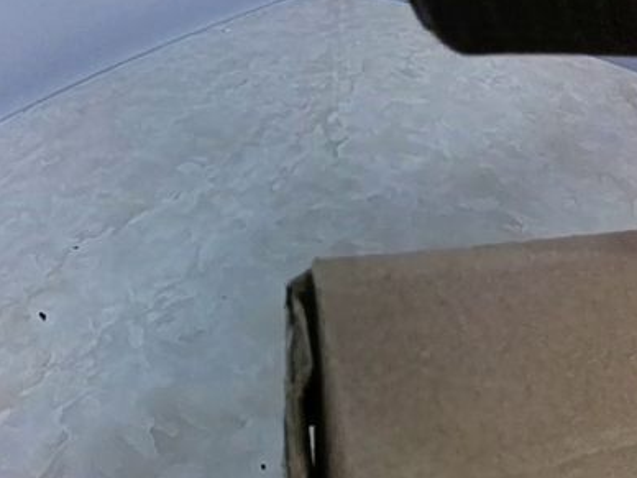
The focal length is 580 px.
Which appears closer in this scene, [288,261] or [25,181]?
[288,261]

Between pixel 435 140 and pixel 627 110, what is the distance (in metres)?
0.193

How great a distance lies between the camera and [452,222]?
32.5 centimetres

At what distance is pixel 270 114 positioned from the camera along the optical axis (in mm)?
429

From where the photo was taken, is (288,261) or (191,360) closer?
(191,360)

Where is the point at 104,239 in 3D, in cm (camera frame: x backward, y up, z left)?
(-32.1, 0.0, 12.4)

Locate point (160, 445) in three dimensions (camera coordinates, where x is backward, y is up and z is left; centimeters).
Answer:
(-21.9, -8.4, 6.4)

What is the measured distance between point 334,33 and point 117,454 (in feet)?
1.537

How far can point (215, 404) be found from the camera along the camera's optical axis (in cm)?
23.5

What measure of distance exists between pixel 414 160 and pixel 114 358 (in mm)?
227

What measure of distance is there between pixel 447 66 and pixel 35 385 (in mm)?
420

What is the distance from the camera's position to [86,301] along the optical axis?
11.11 inches

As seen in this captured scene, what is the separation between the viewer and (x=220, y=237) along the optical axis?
0.319 meters

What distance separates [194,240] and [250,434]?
129 millimetres

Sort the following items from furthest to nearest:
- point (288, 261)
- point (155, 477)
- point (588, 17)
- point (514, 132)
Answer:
1. point (514, 132)
2. point (288, 261)
3. point (155, 477)
4. point (588, 17)

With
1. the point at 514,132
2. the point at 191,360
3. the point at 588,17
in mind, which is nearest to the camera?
the point at 588,17

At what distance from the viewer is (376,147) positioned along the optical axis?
0.389 meters

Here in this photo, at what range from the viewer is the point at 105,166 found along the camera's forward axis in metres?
0.379

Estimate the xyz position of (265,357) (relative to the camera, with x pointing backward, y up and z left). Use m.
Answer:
(-0.255, -0.053, 0.024)

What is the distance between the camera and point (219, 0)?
63.3cm

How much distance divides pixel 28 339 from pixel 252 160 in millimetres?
186

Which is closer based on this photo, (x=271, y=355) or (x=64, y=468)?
(x=64, y=468)

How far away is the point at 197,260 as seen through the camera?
12.03 inches
